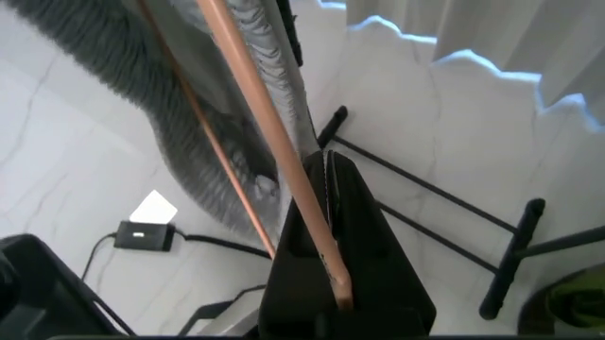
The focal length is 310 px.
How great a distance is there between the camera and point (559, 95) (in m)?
1.034

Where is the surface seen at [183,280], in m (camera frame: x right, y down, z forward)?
(-0.400, 0.380, 1.040)

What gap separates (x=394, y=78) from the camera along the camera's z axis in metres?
1.223

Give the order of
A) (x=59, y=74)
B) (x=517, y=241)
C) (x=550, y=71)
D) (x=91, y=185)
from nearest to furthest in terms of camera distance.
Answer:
(x=517, y=241) → (x=550, y=71) → (x=91, y=185) → (x=59, y=74)

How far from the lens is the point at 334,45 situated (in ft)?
4.402

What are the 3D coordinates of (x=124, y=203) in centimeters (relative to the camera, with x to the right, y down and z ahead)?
(-69.2, 13.1, 119.0)

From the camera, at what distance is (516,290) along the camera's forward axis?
2.894 ft

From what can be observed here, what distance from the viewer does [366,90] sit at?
122.9cm

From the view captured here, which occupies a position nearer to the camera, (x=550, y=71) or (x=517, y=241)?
(x=517, y=241)

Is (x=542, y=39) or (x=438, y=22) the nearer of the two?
(x=542, y=39)

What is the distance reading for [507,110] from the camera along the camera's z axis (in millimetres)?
1090

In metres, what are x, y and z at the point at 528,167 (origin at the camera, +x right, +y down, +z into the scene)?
(0.762, -0.009, 1.004)

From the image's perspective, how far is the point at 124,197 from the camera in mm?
1200

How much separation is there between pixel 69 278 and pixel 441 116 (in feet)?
3.797

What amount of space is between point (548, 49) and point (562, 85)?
0.130m

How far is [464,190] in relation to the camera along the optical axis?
1015mm

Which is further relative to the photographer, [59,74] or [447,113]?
[59,74]

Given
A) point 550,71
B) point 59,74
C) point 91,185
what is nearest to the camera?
point 550,71

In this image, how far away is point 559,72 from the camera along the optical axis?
3.326 feet

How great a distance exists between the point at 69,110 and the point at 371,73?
1408 mm

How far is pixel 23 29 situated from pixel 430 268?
2.425 m

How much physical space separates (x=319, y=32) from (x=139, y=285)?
4.142 feet

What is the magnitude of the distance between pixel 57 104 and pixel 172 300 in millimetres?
1155
